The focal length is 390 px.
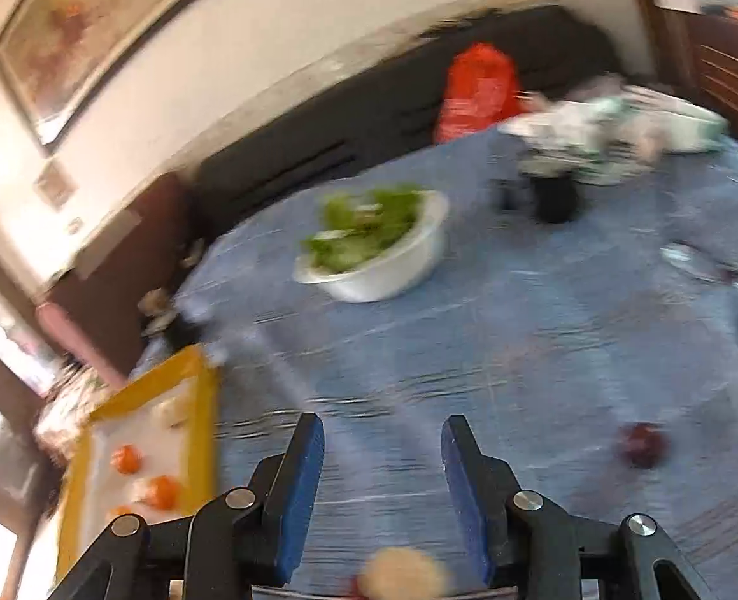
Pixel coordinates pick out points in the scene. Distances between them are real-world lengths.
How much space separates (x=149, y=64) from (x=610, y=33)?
201.7cm

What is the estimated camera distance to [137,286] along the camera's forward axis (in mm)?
1403

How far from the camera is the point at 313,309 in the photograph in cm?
42.5

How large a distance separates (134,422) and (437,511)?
0.415 m

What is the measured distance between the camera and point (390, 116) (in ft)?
4.428

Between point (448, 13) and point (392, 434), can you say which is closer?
point (392, 434)

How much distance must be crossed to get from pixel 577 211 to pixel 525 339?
159mm

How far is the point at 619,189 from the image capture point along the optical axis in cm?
32.9

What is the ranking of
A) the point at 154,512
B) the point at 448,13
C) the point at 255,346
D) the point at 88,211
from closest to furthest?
the point at 154,512
the point at 255,346
the point at 448,13
the point at 88,211

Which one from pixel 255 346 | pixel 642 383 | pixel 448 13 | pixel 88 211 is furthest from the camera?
pixel 88 211

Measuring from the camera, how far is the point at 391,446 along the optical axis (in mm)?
256

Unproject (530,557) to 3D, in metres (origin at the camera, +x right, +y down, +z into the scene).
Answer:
(0.029, 0.047, 0.055)

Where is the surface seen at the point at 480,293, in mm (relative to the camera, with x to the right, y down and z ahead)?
(94, -6, 321)

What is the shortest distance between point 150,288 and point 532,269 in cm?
156.5

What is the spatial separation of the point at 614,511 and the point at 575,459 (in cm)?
4.1

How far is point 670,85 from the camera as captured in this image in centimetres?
97.5

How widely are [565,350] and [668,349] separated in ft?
0.245

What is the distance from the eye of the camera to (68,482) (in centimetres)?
33.5

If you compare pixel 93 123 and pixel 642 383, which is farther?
pixel 93 123

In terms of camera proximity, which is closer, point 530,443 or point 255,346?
point 530,443

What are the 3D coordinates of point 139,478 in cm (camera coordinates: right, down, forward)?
(-25.9, 19.4, 35.0)

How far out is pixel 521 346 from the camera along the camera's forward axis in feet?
0.866

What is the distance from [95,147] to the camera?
1.690 m
